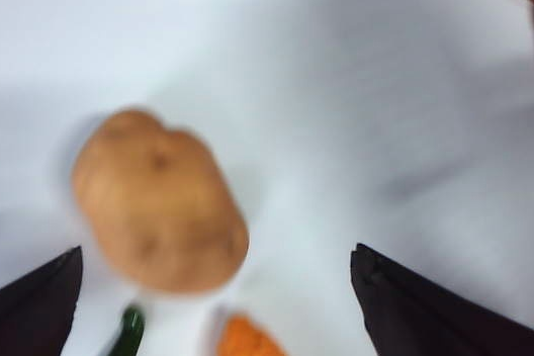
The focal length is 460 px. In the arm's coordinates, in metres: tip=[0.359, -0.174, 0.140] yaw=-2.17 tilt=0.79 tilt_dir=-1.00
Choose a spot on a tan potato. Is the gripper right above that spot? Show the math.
Tan potato: at (154, 197)
Where the gripper would land: (155, 288)
Offset right in the picture ≈ -0.006 m
Offset up in the picture ≈ 0.034 m
Picture right, in the arm's axes = (cos(yaw), sin(yaw)) = (cos(-2.17), sin(-2.17)) = (-0.564, -0.826)
Picture up, in the arm's axes = (-sin(yaw), cos(yaw)) = (0.826, -0.564)
Move = offset right × picture right + offset up × picture up = -0.006 × (-0.564, -0.826) + 0.034 × (0.826, -0.564) = (0.031, -0.014) m
Goal = tip + move = (0.359, -0.174) + (0.031, -0.014) = (0.390, -0.188) m
Distance to move = √(0.031² + (-0.014)²) = 0.034 m
Lined up (within 0.02 m)? 0.034 ≥ 0.02, so no
